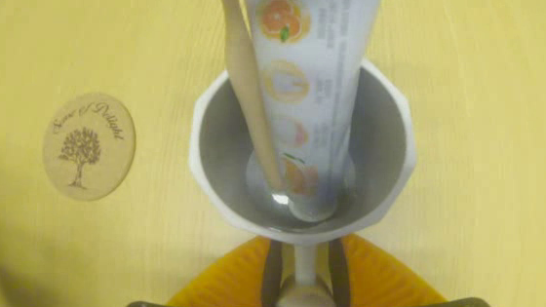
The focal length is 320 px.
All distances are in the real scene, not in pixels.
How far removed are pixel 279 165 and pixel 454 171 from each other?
14.2 centimetres

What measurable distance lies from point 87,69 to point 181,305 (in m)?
0.234

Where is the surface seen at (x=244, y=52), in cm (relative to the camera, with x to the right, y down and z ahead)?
(-0.9, -3.3, 8.8)

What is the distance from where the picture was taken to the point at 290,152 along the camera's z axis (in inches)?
4.36

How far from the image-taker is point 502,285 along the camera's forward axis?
17.0 centimetres

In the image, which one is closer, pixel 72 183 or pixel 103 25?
pixel 72 183

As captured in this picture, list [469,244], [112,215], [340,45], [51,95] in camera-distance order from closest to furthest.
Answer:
[340,45]
[469,244]
[112,215]
[51,95]

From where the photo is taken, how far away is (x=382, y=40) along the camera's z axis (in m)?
0.221

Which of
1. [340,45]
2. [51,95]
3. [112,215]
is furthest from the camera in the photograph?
[51,95]

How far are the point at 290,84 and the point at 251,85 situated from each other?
1.4cm

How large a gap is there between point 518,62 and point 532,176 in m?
0.117

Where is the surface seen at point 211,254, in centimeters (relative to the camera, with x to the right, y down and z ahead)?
(-4.1, 7.6, 19.4)

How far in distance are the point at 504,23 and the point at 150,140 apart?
33.2 centimetres

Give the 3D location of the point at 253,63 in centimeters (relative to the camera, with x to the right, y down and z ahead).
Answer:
(-0.6, -3.0, 9.0)

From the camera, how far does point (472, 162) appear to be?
0.193 metres

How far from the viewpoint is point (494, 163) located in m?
0.191

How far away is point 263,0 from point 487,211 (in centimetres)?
21.3

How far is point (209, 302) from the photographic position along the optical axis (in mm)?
93

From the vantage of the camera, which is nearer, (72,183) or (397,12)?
(72,183)

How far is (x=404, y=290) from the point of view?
9.1 centimetres

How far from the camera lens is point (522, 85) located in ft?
0.657

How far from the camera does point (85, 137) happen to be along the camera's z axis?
0.212 m
